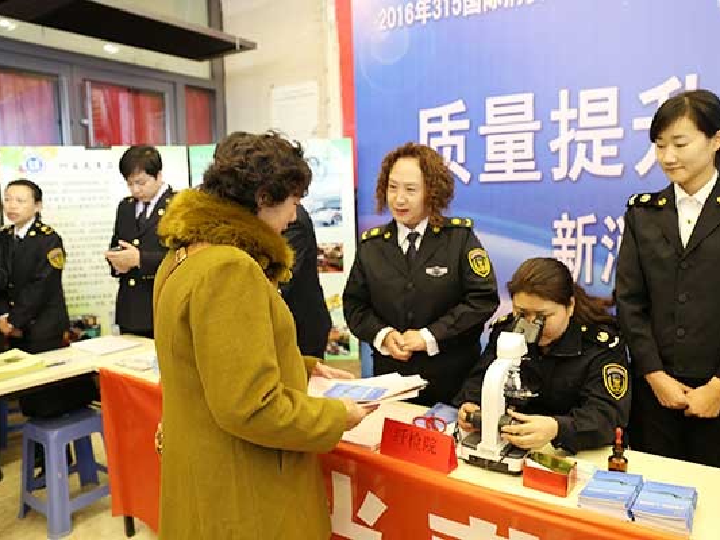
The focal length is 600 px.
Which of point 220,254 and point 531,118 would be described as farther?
point 531,118

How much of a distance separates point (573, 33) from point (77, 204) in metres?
3.13

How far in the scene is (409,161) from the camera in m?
1.96

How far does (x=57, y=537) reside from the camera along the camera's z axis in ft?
8.08

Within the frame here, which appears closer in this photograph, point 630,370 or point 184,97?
point 630,370

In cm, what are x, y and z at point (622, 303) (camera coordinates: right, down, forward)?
(78, 10, 176)

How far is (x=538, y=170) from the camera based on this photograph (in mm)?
3038

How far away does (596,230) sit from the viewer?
9.62 feet

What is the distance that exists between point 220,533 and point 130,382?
3.56ft

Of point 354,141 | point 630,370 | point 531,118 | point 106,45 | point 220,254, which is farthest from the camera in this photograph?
point 106,45

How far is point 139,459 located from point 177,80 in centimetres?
354

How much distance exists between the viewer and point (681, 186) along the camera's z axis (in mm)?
1714

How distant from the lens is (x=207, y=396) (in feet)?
3.57

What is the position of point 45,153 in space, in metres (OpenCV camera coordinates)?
(-1.98, -0.73, 3.83)

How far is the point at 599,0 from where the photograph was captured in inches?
110

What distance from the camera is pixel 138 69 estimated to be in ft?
15.1

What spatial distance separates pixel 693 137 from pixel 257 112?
12.8 ft

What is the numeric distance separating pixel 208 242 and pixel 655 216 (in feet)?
4.28

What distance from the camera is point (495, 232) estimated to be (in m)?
3.21

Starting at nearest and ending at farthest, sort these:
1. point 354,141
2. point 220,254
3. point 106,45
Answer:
1. point 220,254
2. point 354,141
3. point 106,45

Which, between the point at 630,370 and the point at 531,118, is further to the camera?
the point at 531,118

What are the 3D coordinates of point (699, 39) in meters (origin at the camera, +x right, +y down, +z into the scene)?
(1.49, -1.01, 2.60)

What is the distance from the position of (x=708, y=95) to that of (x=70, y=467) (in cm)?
293
